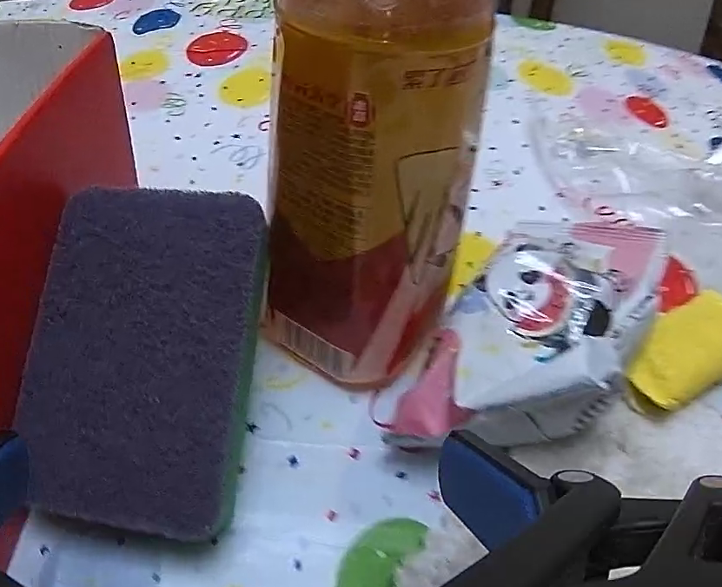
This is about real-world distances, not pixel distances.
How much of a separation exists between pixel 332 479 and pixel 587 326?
4.15 inches

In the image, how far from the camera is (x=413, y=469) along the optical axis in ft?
0.73

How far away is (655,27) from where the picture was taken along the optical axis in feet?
3.82

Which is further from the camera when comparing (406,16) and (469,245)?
(469,245)

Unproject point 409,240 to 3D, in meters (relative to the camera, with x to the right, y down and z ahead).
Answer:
(0.015, -0.016, 0.195)

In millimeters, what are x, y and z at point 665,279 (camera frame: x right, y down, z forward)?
(155, -6, 303)

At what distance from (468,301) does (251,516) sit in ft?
0.35

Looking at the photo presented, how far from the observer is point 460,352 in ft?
0.70

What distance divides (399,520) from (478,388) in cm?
5.1

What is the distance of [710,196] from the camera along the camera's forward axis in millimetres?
343

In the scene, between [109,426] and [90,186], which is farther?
[90,186]

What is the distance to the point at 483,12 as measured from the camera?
16.2 centimetres

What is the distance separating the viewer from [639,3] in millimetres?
1130

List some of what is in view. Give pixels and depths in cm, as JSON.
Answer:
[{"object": "purple-topped green sponge", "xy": [138, 364], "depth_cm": 17.9}, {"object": "open red-and-white cardboard box", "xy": [34, 190], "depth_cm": 17.8}, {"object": "panda-print packet", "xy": [546, 329], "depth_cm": 22.6}]

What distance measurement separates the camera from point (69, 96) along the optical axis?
19.4cm

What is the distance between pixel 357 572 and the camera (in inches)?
7.64

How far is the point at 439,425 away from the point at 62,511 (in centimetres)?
11.7

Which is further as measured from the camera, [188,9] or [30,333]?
[188,9]
